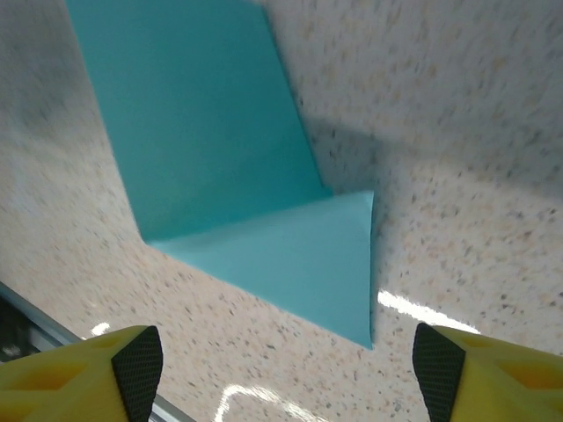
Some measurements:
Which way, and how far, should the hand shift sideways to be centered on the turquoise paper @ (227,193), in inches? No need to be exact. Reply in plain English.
The TCP must translate sideways to align with the turquoise paper @ (227,193), by 1 inch left.
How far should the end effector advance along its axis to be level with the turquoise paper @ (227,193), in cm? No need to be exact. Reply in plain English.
Depth-wise, along the approach, the turquoise paper @ (227,193) lies in front of the fingers by 6 centimetres.
